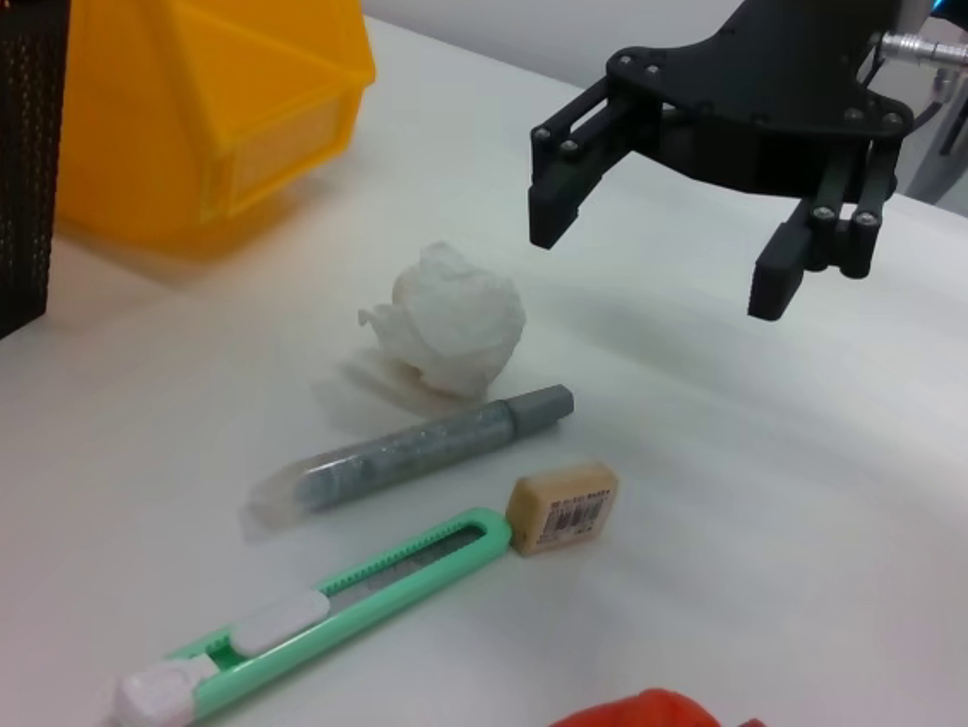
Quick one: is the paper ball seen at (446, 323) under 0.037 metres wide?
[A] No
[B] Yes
[A]
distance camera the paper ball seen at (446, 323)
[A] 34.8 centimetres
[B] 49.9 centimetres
[A]
